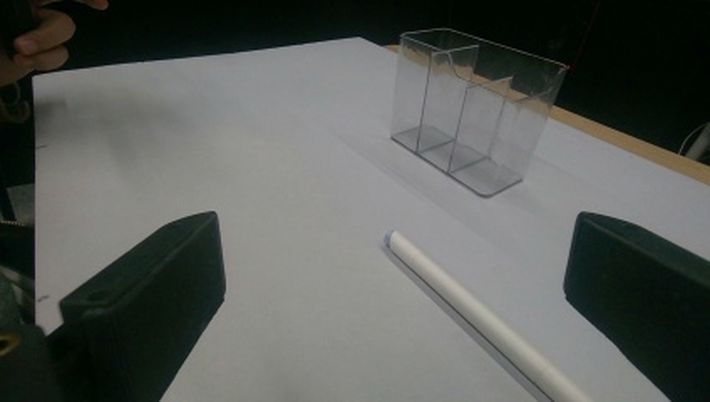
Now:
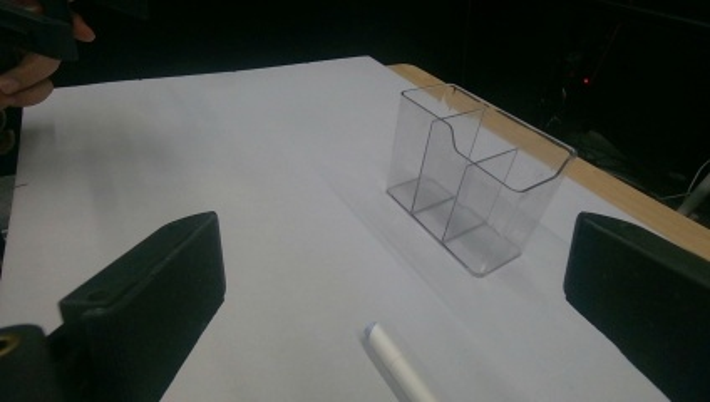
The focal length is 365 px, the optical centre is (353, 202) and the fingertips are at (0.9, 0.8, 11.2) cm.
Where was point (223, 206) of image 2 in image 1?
[238, 157]
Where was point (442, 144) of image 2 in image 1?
[442, 77]
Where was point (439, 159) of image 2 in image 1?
[439, 98]
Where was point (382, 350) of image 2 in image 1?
[402, 250]
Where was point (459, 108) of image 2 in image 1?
[456, 44]
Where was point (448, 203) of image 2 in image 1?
[449, 144]
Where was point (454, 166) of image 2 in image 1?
[454, 96]
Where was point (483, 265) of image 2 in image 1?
[488, 188]
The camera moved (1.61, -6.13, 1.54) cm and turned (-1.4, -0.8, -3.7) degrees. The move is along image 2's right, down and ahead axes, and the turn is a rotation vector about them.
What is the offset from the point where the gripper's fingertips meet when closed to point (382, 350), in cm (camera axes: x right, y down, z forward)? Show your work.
Match in image 1: (402, 250)
Lens distortion: small
With the camera's turn undone = (402, 250) rotated by (1.4, 0.8, 3.7) degrees = (404, 244)
Shift in y = 244 - 350 = -106 px
Pixels from centre = 244 - 202 = 42 px
Depth = (focal length * move down - pixels from centre * move ahead) / shift = (365 * (-6.13) - 42 * 1.54) / (-106) = (-2237.45 - 64.68) / (-106) = -2302.13 / (-106) = 21.7 cm
Right of the camera = (x - centre x) * depth / focal length = (382 - 353) * 21.7 / 365 = 1.7 cm
Down from the camera = (y - centre y) * depth / focal length = (350 - 202) * 21.7 / 365 = 8.8 cm
Offset = (right, down, depth) - fingertips = (1.7, 8.8, 21.7) - (0.9, 0.8, 11.2) = (0.8, 8.0, 10.5) cm
Between the fingers? no
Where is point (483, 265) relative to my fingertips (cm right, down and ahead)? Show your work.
Match in image 1: (488, 188)
Lens distortion: small
With the camera's turn undone = (488, 188) rotated by (1.4, 0.8, 3.7) degrees = (495, 188)
Shift in y = 188 - 265 = -77 px
Pixels from centre = 188 - 202 = -14 px
Depth = (focal length * move down - pixels from centre * move ahead) / shift = (365 * (-6.13) - (-14) * 1.54) / (-77) = (-2237.45 - (-21.56)) / (-77) = -2215.89 / (-77) = 28.8 cm
Right of the camera = (x - centre x) * depth / focal length = (483 - 353) * 28.8 / 365 = 10.3 cm
Down from the camera = (y - centre y) * depth / focal length = (265 - 202) * 28.8 / 365 = 5.0 cm
Offset = (right, down, depth) - fingertips = (10.3, 5.0, 28.8) - (0.9, 0.8, 11.2) = (9.4, 4.2, 17.6) cm
Between the fingers? no
